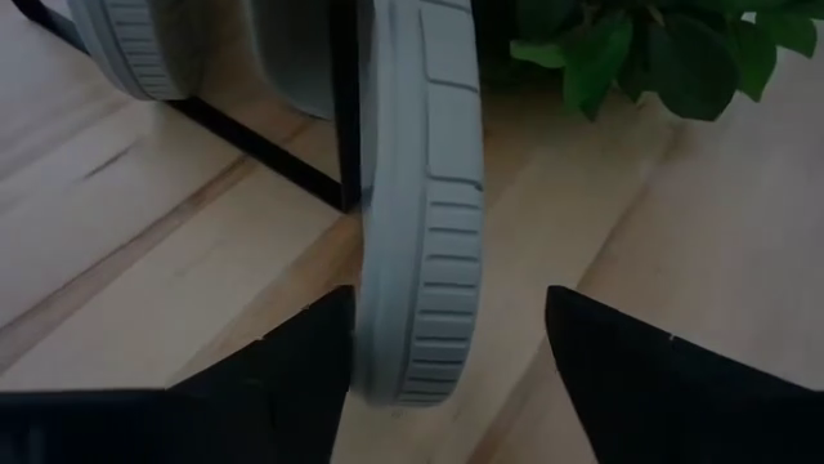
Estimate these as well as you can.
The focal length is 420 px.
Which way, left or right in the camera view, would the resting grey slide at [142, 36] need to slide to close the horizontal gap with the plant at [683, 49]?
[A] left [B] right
[B] right
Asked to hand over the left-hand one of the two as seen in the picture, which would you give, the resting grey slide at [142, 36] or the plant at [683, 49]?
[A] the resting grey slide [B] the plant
[A] the resting grey slide
